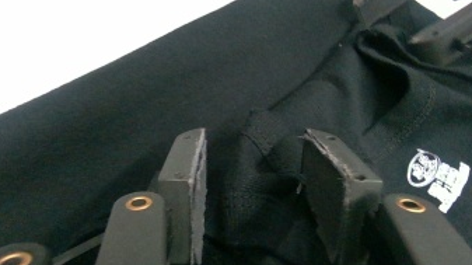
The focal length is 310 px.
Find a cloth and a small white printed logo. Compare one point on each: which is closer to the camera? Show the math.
Cloth: pixel (276, 58), depth ≈ 17.5 cm
Small white printed logo: pixel (432, 173), depth ≈ 13.6 cm
Depths: 13.6 < 17.5
Closer to the camera: small white printed logo
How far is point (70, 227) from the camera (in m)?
0.100
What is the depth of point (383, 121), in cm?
14.8
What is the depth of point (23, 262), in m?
0.053
